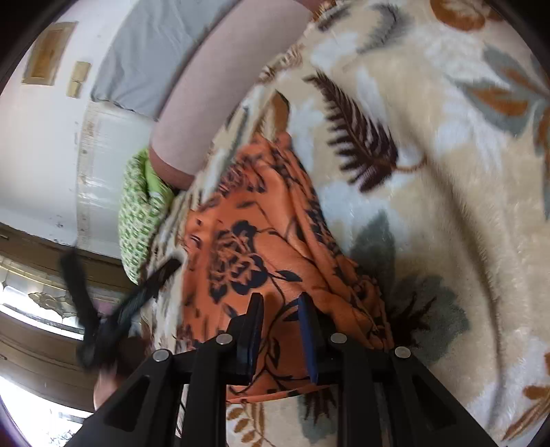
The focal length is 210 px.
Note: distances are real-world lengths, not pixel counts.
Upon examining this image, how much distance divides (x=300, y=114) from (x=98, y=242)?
152.9 centimetres

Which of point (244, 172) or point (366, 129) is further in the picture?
point (244, 172)

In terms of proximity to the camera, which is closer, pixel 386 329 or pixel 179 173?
pixel 386 329

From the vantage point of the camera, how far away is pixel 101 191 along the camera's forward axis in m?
0.837

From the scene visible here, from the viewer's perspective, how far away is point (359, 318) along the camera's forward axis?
9.4 cm

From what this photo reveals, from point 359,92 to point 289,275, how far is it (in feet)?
0.555

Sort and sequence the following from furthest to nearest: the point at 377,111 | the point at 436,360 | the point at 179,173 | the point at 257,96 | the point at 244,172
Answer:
the point at 179,173 → the point at 257,96 → the point at 244,172 → the point at 377,111 → the point at 436,360

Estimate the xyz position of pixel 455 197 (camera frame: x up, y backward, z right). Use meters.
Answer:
(0.025, -0.085, 0.098)

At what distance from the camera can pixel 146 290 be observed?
168 millimetres

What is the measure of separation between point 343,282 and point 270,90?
384 mm

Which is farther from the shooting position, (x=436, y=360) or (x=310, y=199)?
(x=310, y=199)

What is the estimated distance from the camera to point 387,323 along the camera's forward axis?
0.101 metres

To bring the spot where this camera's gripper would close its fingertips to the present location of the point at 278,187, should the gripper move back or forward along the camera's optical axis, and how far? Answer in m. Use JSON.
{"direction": "forward", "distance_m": 0.028}

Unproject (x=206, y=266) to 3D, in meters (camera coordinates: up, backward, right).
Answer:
(-0.025, -0.207, -0.074)

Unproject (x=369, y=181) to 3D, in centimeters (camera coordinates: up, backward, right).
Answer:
(4.4, -14.0, 6.6)

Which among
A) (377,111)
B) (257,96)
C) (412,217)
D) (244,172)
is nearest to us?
(412,217)

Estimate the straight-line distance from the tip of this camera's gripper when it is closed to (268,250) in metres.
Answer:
0.034

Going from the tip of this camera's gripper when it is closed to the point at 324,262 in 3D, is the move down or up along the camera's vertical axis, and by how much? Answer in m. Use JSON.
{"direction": "up", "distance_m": 0.025}

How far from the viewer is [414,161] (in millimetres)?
112

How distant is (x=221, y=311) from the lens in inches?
6.16

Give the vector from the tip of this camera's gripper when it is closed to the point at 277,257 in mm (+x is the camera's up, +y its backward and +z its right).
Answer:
(27, -4, -2)

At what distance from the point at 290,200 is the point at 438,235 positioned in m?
0.102

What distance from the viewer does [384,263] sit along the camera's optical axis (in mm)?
119

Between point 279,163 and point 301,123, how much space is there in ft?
0.346

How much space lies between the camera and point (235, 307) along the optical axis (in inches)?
5.72

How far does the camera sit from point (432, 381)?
0.152 feet

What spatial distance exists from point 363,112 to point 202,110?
0.508 metres
